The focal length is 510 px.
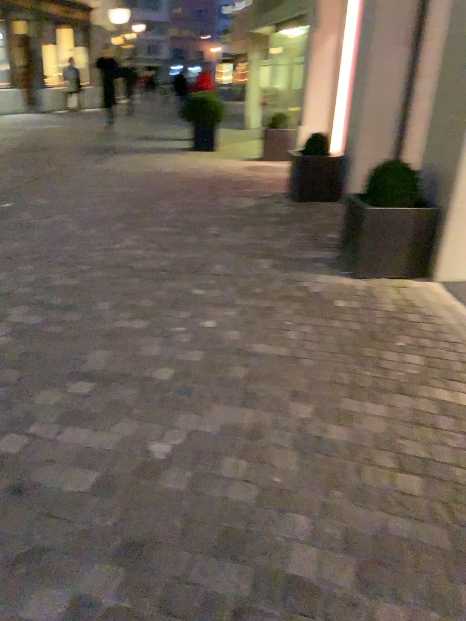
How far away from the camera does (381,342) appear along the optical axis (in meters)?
2.76

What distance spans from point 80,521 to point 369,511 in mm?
900

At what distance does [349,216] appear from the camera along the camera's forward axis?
3680 millimetres

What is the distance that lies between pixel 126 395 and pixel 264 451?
2.12 feet

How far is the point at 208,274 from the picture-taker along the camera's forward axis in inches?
142

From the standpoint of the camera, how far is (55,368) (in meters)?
2.34

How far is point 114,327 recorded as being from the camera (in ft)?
9.04

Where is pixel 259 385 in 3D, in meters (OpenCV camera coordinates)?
(0.12, 0.36, 2.29)

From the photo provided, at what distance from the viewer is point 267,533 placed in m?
1.54

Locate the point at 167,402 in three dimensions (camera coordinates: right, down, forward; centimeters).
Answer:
(-27, 41, 213)

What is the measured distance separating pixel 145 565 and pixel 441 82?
331 cm

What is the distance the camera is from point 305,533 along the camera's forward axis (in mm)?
1551

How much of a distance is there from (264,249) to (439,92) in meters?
1.65

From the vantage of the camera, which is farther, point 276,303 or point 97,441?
point 276,303

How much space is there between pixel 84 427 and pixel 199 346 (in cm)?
79

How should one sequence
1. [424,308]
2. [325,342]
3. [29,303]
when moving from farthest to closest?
[424,308]
[29,303]
[325,342]

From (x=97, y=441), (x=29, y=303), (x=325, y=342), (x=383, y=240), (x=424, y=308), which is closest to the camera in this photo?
(x=97, y=441)

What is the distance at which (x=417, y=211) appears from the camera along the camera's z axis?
3533 millimetres

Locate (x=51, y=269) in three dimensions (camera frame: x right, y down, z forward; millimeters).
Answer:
(-1248, -237, 3549)

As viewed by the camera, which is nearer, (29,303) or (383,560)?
(383,560)

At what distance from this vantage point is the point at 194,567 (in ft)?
4.64

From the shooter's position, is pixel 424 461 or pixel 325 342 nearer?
pixel 424 461

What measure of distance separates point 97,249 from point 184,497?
270cm
